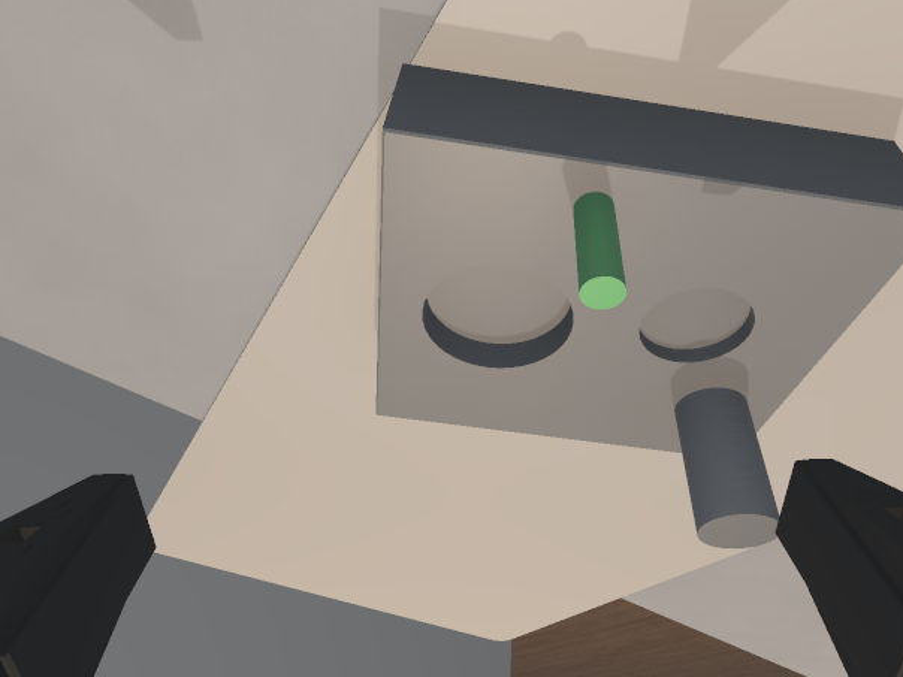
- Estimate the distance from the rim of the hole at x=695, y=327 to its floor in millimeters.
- 4mm
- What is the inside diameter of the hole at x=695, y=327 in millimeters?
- 26mm
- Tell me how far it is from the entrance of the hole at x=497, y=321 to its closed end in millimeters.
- 8mm
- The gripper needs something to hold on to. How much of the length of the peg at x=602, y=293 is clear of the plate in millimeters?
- 24mm
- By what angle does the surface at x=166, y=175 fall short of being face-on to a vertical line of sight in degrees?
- 0 deg
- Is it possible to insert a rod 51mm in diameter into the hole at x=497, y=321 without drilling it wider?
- No
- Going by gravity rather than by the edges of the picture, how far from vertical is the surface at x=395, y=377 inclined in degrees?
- 90 deg
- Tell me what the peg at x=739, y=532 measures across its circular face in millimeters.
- 19mm
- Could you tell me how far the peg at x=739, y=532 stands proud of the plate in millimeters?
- 35mm
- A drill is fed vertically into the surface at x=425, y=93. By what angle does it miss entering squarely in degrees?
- 90 deg
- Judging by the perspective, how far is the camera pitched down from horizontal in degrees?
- 41 deg
